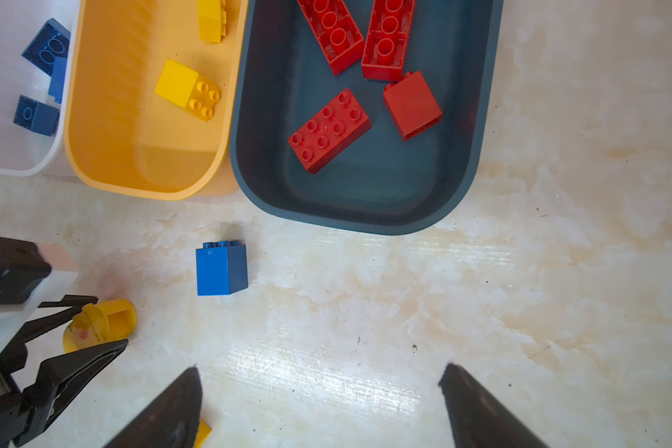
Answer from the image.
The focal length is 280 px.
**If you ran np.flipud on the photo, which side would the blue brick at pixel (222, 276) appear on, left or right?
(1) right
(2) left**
(2)

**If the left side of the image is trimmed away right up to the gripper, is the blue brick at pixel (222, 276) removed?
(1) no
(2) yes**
(2)

